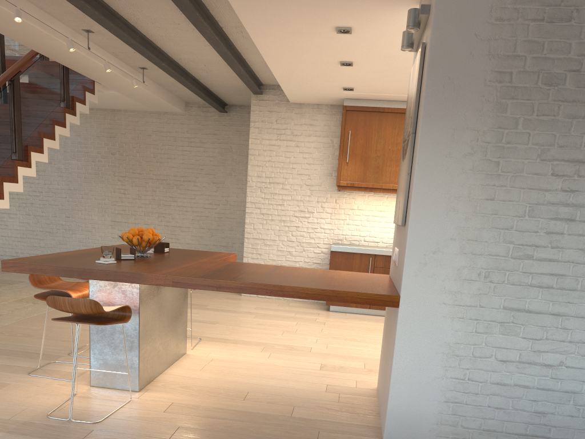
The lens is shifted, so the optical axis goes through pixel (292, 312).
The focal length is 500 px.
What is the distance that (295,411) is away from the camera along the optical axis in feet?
11.3

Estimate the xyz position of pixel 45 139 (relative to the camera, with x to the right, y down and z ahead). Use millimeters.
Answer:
(-3050, -2135, 6162)

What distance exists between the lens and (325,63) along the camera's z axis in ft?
16.4

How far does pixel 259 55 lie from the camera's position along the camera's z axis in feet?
18.6

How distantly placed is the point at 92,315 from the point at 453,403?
236cm

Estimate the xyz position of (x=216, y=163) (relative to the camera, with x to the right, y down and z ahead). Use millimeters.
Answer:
(-1341, -2632, 8824)

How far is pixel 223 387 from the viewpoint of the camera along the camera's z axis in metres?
3.79

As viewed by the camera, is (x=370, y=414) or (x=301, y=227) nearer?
(x=370, y=414)

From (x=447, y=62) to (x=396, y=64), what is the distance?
2.52 m

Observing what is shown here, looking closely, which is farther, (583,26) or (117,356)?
(117,356)

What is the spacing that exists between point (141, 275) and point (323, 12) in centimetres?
241

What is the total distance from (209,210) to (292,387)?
230 inches

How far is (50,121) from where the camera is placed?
247 inches

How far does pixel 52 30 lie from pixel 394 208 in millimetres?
4582

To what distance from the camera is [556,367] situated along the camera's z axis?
112 inches

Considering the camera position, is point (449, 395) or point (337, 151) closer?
point (449, 395)

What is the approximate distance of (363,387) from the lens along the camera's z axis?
4.00m

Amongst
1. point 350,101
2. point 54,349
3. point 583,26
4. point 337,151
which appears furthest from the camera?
point 337,151

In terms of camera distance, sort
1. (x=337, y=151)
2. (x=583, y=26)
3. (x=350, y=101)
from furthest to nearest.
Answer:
(x=337, y=151) → (x=350, y=101) → (x=583, y=26)

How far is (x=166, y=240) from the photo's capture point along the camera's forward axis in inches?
363

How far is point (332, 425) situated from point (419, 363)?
728 millimetres

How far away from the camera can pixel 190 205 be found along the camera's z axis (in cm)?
903

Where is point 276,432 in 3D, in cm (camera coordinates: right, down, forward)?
(-10, 75, 309)
